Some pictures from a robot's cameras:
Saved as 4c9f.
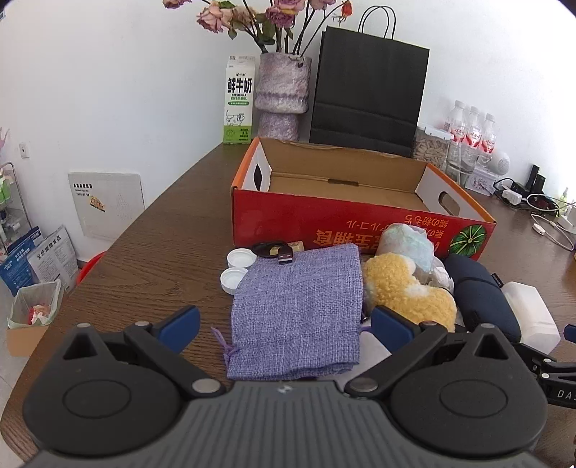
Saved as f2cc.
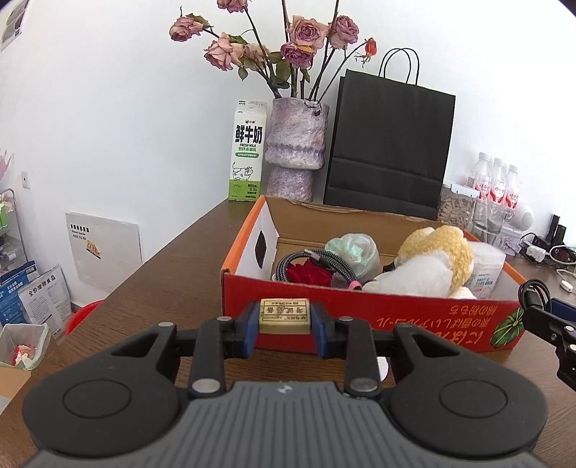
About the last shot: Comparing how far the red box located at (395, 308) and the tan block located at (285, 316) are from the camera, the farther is the red box.
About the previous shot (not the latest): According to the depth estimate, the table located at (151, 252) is 0.27 meters from the camera.
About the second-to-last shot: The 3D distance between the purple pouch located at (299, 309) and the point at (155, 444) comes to 0.14 meters.
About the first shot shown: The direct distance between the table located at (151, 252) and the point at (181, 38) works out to 0.69 meters.
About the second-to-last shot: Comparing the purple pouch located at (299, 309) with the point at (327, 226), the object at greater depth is the point at (327, 226).
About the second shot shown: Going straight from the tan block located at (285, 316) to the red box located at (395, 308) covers 0.10 meters.
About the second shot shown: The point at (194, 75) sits 0.60 meters from the camera.
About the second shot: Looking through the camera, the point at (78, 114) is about 0.67 meters away.
